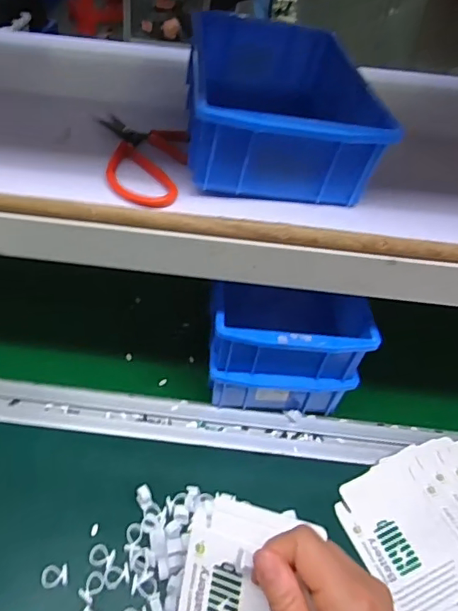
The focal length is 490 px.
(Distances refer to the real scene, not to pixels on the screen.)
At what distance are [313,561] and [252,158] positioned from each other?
0.781 ft

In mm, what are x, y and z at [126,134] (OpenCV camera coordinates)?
(-82, -137, 374)

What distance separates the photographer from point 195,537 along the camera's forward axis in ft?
1.151

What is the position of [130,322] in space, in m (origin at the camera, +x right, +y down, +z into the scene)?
(-0.117, 0.018, 0.579)

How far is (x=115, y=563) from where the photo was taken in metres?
0.389

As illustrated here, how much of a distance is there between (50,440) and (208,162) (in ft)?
0.977

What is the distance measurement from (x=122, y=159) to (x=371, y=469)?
0.346 metres

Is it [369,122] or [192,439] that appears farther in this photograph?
[192,439]

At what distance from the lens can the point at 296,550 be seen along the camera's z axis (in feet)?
1.011

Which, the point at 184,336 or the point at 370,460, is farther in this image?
the point at 184,336

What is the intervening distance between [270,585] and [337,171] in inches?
9.90

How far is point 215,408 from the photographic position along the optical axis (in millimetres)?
501

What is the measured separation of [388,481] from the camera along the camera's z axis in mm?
463

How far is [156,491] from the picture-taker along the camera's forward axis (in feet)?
1.407

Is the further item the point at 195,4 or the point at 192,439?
the point at 195,4

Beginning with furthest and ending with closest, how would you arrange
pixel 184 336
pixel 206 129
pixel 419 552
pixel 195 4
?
1. pixel 195 4
2. pixel 184 336
3. pixel 419 552
4. pixel 206 129

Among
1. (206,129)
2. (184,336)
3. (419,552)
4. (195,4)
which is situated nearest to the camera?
(206,129)

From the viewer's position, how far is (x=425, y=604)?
0.413m

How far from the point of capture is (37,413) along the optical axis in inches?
18.32

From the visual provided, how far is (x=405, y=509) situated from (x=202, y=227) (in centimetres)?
29.6

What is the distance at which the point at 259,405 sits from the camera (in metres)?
0.494

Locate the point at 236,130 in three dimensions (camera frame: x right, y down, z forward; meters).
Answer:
(0.004, -0.109, 0.296)

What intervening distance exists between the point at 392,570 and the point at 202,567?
0.167m
